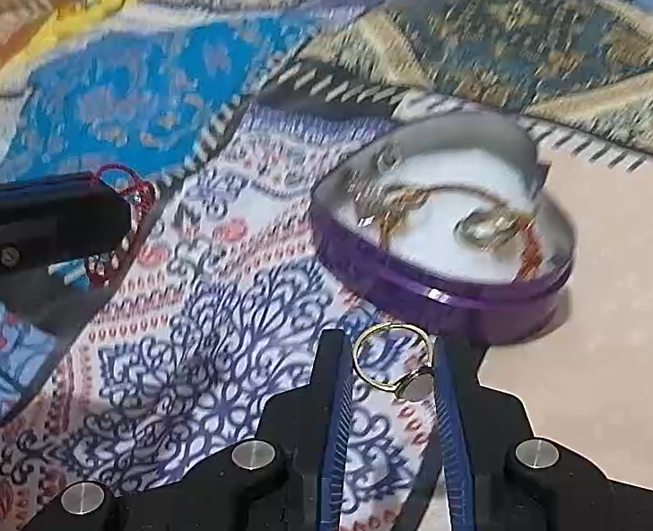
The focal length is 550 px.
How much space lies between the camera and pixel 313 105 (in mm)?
304

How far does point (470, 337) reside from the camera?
19.4 centimetres

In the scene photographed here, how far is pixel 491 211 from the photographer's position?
211 millimetres

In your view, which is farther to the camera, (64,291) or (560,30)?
(560,30)

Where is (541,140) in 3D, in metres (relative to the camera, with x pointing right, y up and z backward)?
(0.108, 0.062, -0.260)

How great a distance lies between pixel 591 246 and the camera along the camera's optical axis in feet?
0.72

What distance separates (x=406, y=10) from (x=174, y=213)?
0.636 ft

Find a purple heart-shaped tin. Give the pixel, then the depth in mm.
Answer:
(447, 289), 181 mm

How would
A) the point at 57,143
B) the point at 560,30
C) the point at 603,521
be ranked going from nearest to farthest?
1. the point at 603,521
2. the point at 560,30
3. the point at 57,143

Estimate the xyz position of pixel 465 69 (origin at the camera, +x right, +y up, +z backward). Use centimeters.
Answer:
(7.9, 11.3, -30.0)

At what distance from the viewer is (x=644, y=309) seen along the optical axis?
0.20 meters

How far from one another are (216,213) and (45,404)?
122 millimetres

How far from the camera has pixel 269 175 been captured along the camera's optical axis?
27.9 centimetres

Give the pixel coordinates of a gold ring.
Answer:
[396,359]

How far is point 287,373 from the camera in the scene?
0.20 meters

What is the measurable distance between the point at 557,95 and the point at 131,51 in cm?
30.1

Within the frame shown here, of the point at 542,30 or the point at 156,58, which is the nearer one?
the point at 542,30

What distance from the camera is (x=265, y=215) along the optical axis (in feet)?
0.87

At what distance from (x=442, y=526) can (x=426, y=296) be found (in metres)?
0.08
